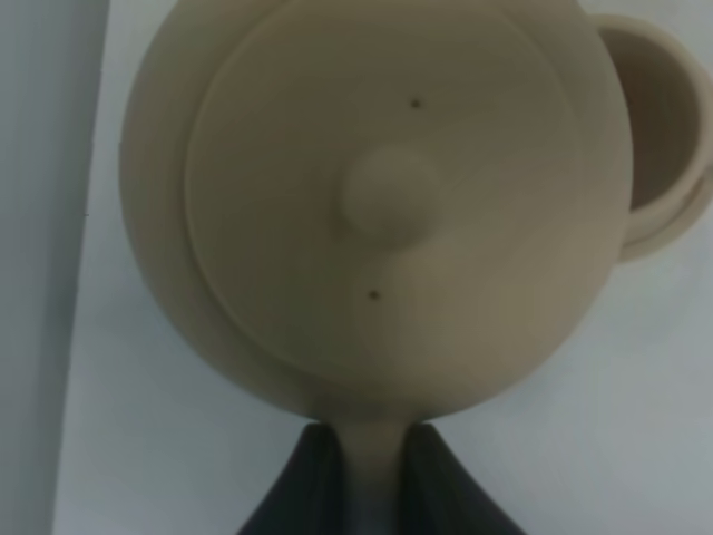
> What is the distance between the camera and the point at (152, 369)? [inches] Roughly is fine. Leave out the unit.
11
> how far away is the point at (75, 142) from the camera in this shot
[inches] Roughly is fine. Leave out the unit.
11
> Of the point at (667, 504) and the point at (185, 460), which is a longer way from the camera?
point at (185, 460)
> The point at (67, 349) — depth? [inches] Roughly is fine. Leave out the unit.
11
